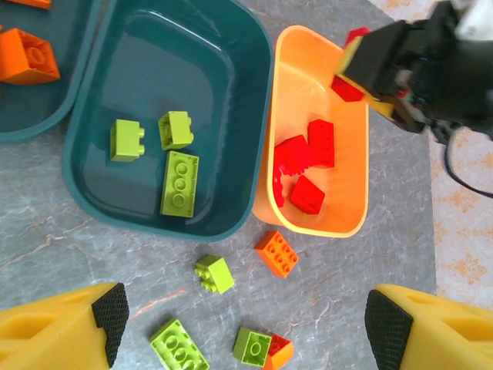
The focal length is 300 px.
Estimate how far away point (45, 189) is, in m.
0.25
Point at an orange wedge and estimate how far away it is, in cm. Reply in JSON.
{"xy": [281, 354], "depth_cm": 33.3}
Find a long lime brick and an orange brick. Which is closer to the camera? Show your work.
Long lime brick: pixel (179, 346), depth ≈ 29.2 cm
Orange brick: pixel (277, 253), depth ≈ 35.9 cm
Comparison: 29.2 < 35.9
Closer to the camera: long lime brick
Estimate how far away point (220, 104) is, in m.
0.36
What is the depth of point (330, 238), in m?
0.44
